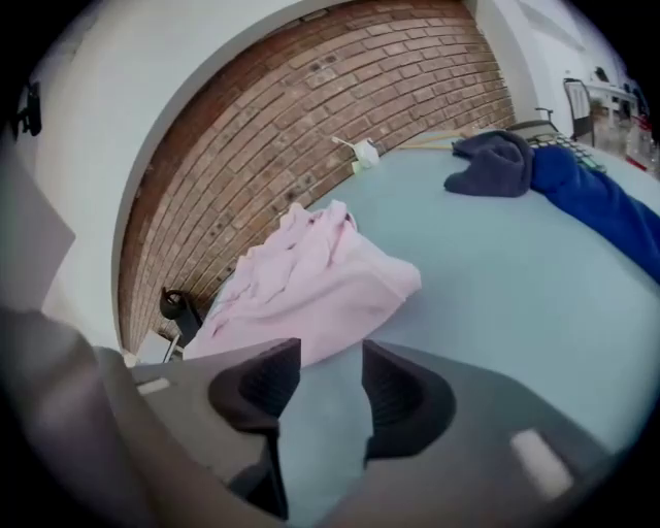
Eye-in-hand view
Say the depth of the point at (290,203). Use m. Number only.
0.617

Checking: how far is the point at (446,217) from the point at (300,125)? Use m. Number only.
0.596

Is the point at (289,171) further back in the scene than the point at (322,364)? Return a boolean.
true

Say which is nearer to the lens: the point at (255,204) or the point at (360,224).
point at (360,224)

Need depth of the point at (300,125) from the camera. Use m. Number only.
0.456

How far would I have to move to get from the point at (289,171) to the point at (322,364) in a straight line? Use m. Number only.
0.635

